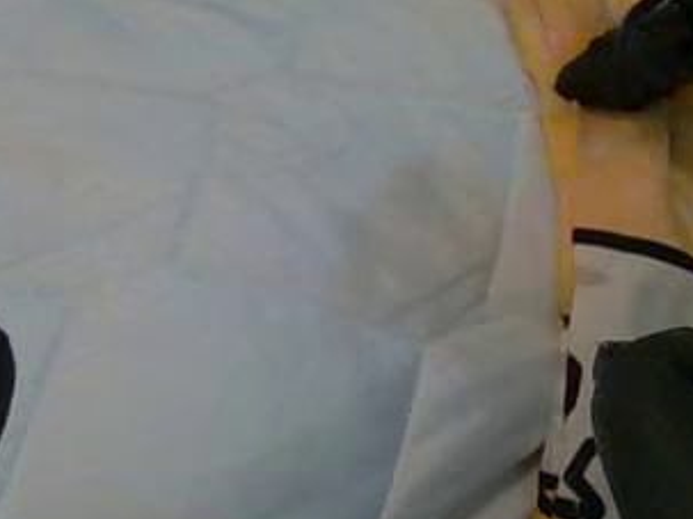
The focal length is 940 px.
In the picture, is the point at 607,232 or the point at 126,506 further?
the point at 607,232

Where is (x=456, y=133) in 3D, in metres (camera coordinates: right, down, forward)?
(0.041, -0.048, 0.371)

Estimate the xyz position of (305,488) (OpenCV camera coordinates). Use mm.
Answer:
(-13, 75, 301)

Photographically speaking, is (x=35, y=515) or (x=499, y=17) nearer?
(x=35, y=515)

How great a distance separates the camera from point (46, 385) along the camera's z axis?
0.957 feet

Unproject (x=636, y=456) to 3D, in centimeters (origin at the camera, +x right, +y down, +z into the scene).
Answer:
(2.8, 1.9, 9.4)

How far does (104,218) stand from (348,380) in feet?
0.351

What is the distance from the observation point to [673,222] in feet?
1.164

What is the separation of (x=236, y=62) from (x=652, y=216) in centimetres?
17.3

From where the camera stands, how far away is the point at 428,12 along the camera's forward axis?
1.357ft

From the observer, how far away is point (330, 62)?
0.394 m

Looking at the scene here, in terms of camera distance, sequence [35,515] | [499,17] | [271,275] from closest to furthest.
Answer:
1. [35,515]
2. [271,275]
3. [499,17]

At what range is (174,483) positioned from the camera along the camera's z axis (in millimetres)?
286

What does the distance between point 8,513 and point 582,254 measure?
21.4 centimetres

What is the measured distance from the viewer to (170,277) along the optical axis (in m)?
0.320

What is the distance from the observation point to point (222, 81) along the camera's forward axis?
385 millimetres

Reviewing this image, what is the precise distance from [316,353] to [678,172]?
15.2 centimetres

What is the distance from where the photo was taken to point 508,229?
0.353m

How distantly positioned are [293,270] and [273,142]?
0.199ft

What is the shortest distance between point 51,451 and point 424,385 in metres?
0.127

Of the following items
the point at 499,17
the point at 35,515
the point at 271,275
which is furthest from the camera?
the point at 499,17

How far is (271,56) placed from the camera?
39.5 centimetres
